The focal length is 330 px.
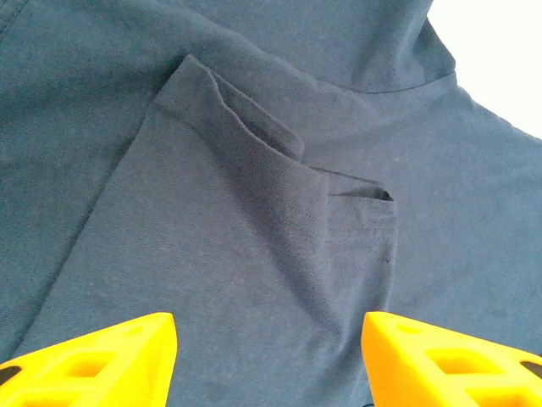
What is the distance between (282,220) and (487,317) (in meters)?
0.195

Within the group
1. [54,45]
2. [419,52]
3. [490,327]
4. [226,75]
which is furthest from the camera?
[490,327]

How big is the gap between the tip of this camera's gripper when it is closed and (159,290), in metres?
0.076

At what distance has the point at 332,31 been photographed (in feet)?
0.594

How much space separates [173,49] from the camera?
0.147 m

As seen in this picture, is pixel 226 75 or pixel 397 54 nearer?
pixel 226 75

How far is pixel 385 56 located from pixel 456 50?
0.213 ft

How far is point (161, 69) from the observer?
145mm

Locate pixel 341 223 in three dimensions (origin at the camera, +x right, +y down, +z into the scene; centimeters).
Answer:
(4.3, 1.1, 18.9)

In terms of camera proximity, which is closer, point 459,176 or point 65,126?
point 65,126

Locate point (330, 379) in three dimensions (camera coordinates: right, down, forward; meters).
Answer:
(0.038, 0.102, 0.192)

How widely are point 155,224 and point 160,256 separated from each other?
0.049 ft

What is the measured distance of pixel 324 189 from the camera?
0.604 ft

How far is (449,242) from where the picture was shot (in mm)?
228

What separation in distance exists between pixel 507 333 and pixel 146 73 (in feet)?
1.044

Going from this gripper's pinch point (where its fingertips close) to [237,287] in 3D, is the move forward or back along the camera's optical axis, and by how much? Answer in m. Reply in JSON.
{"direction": "forward", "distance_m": 0.073}

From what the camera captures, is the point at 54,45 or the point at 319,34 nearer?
the point at 54,45

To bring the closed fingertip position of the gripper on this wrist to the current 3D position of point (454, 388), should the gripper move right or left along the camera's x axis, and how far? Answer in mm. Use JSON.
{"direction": "right", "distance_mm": 32}

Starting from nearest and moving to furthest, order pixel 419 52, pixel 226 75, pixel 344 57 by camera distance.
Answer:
pixel 226 75, pixel 344 57, pixel 419 52

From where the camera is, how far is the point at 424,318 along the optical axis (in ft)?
0.731

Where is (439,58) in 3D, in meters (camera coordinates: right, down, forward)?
(0.114, -0.096, 0.217)

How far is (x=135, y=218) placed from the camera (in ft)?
0.474

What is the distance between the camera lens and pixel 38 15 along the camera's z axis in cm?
12.6

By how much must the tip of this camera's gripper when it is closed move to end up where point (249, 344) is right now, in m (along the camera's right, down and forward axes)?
(-0.009, 0.037, 0.078)

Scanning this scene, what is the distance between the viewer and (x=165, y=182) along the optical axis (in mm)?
149

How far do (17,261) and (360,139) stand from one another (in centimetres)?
17.5

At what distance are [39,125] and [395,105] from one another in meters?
0.185
